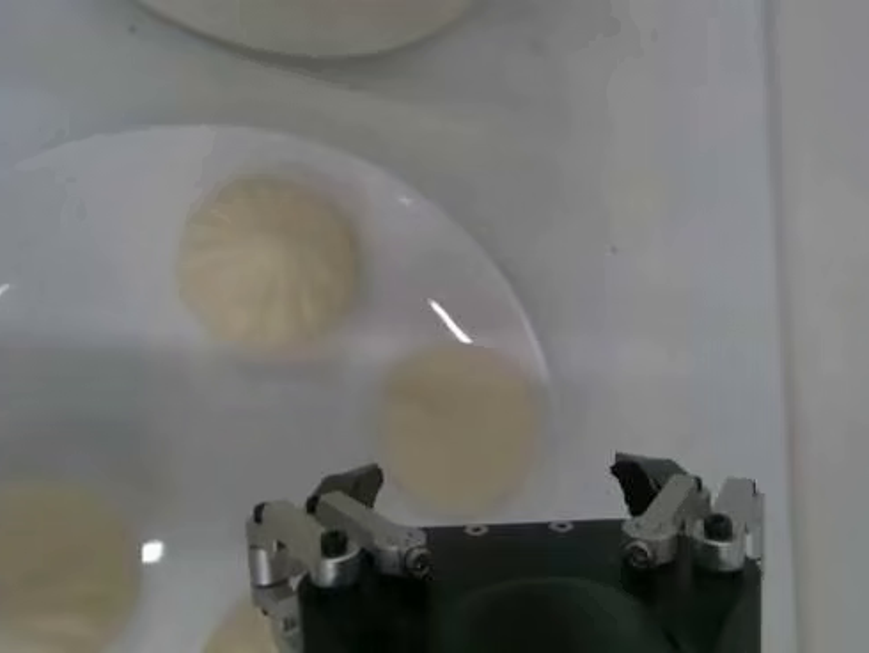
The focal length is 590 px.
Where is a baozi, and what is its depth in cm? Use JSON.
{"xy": [270, 265], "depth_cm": 28.1}
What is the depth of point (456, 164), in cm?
35.1
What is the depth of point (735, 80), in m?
0.46
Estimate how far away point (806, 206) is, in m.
0.46
